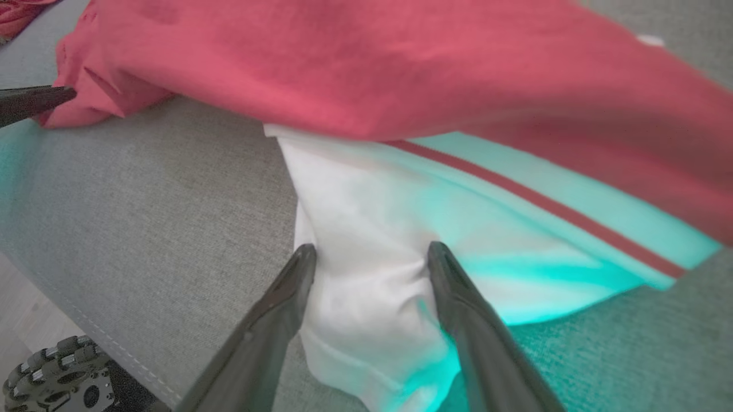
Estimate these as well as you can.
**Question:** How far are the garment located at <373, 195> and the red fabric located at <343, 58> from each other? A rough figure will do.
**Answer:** ~4 centimetres.

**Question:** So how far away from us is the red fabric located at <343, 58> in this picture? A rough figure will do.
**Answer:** ~9 centimetres.

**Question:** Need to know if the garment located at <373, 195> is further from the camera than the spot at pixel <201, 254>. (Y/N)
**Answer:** N.

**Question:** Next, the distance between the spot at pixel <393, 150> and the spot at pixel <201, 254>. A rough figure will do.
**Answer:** ~10 centimetres.

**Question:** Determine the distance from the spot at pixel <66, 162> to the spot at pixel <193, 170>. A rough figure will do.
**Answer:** ~11 centimetres.

